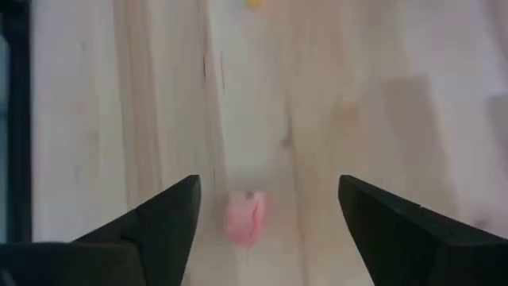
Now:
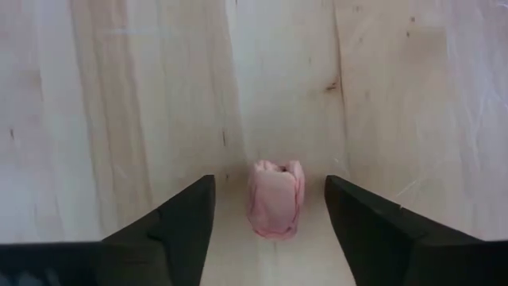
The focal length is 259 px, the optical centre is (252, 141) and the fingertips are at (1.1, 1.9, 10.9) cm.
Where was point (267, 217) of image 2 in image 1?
[235, 228]
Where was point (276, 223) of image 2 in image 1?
[242, 232]
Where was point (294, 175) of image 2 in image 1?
[253, 201]
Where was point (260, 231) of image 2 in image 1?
[231, 237]
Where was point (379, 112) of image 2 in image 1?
[317, 160]
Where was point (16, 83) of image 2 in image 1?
[81, 137]
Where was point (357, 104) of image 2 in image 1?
[303, 154]
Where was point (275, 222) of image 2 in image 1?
[241, 231]
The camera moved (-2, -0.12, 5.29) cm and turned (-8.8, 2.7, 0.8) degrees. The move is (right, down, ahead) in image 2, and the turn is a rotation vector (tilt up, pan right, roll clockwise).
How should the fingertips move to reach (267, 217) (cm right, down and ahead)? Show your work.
Match in image 1: (235, 228)
Lens distortion: small
Without the rotation = (235, 228) rotated by (8.8, -2.7, -0.8) degrees = (224, 186)
Disparity in x = 224 - 267 = -43 px
Pixels from centre = 224 - 252 = -28 px
Depth = (focal length × move right - pixels from centre × move ahead) / disparity = (259 × (-2) - (-28) × 5.29) / (-43) = (-518 - (-148.12)) / (-43) = -369.88 / (-43) = 8.6 cm
Right of the camera = (x - centre x) × depth / focal length = (267 - 252) × 8.6 / 259 = 0.5 cm
Down from the camera = (y - centre y) × depth / focal length = (217 - 141) × 8.6 / 259 = 2.5 cm
From the fingertips = (right, down, depth) - fingertips = (0.5, 2.5, 8.6) - (1.1, 1.9, 10.9) = (-0.6, 0.6, -2.3) cm
If I closed now, would that point be between the fingertips? yes
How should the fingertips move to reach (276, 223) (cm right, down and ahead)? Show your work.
Match in image 1: (242, 232)
Lens distortion: small
Without the rotation = (242, 232) rotated by (8.8, -2.7, -0.8) degrees = (231, 190)
Disparity in x = 231 - 276 = -45 px
Pixels from centre = 231 - 252 = -21 px
Depth = (focal length × move right - pixels from centre × move ahead) / disparity = (259 × (-2) - (-21) × 5.29) / (-45) = (-518 - (-111.09)) / (-45) = -406.91 / (-45) = 9.0 cm
Right of the camera = (x - centre x) × depth / focal length = (276 - 252) × 9.0 / 259 = 0.8 cm
Down from the camera = (y - centre y) × depth / focal length = (223 - 141) × 9.0 / 259 = 2.8 cm
From the fingertips = (right, down, depth) - fingertips = (0.8, 2.8, 9.0) - (1.1, 1.9, 10.9) = (-0.3, 0.9, -1.9) cm
If I closed now, would that point be between the fingertips? yes
